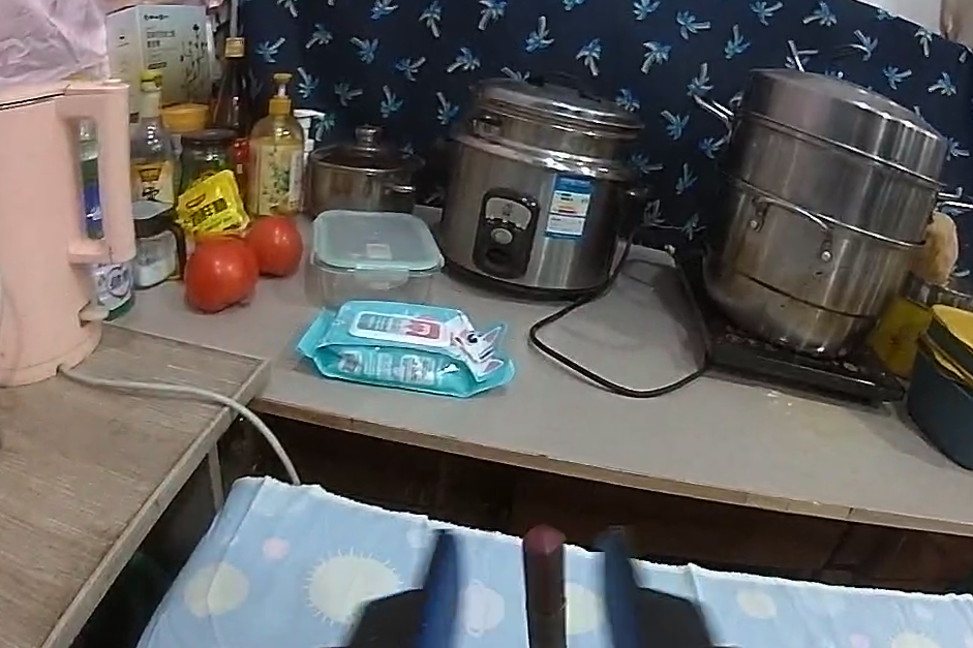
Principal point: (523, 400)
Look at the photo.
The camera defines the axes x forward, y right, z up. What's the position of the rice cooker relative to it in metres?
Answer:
(0.740, 0.012, 0.206)
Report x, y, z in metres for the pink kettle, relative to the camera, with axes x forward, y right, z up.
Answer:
(0.389, -0.390, 0.122)
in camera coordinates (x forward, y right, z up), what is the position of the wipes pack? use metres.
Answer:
(0.577, -0.114, 0.026)
